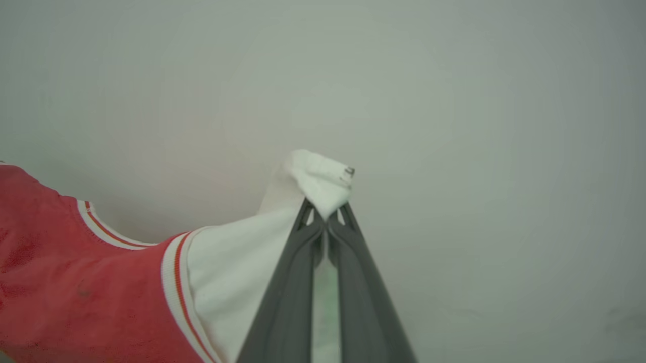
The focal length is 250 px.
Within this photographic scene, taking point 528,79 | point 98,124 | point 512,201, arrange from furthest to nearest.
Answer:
point 98,124 > point 512,201 > point 528,79

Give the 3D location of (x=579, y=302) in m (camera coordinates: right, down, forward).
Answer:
(0.316, 0.152, 0.281)

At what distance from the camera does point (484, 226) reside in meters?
0.262

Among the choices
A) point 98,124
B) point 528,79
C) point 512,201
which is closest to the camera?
point 528,79

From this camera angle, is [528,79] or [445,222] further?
[445,222]

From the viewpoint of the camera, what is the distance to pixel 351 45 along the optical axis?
21.3 centimetres

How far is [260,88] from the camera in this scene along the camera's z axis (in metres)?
0.237

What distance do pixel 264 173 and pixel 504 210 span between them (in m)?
0.258

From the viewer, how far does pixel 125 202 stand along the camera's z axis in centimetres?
31.8

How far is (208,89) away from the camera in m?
0.243

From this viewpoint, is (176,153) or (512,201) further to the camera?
(176,153)

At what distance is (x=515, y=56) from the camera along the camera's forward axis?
199 millimetres

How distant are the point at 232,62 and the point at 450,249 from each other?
30.3 centimetres

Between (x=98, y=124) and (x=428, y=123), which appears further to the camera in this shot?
(x=98, y=124)

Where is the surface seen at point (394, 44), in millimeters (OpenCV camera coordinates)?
(62, -114, 208)

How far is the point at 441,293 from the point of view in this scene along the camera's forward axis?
307mm

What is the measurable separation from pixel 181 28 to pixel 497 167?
32.7 centimetres

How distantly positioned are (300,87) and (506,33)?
177mm

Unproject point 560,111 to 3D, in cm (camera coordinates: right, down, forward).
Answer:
(21.1, -5.9, 20.9)

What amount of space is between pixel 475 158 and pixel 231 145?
0.805 feet

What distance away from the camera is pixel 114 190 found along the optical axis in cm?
31.2

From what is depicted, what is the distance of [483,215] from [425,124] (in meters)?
0.119

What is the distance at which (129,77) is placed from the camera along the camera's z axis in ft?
0.818
